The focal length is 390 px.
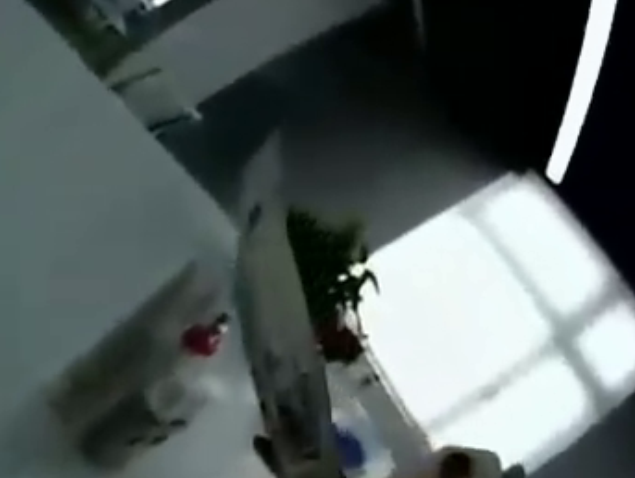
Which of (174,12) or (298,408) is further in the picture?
(174,12)

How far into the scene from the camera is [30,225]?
0.355 meters

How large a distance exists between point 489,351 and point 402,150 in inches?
63.50

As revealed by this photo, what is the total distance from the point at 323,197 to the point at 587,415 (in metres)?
2.405

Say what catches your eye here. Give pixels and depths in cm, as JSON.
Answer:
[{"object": "flat sachet", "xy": [284, 332], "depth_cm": 9.6}]

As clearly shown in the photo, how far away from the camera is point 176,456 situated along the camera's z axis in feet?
1.160

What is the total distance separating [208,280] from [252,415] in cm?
44.4

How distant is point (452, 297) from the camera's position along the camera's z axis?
245.1 centimetres

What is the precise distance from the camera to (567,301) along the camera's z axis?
2.256 meters

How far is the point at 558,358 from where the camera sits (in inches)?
82.63

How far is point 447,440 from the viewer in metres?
2.037

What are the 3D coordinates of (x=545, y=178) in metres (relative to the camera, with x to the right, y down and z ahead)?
(1.756, -0.545, 2.682)

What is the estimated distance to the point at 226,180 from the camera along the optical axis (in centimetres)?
311.7

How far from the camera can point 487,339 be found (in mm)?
2270

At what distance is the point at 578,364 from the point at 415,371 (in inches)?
44.22

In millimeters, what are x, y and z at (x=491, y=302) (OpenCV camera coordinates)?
(1147, 387, 2378)

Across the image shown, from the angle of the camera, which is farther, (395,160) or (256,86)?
(256,86)
